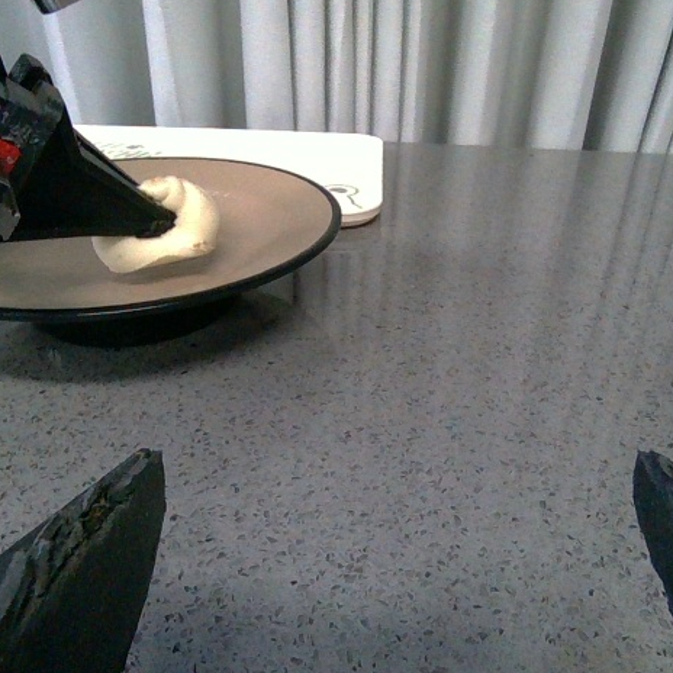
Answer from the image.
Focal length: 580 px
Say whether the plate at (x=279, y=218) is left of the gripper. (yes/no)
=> Yes.
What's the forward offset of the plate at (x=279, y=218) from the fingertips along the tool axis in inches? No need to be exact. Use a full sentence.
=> To be level with the plate at (x=279, y=218), the gripper must still advance 9 inches.
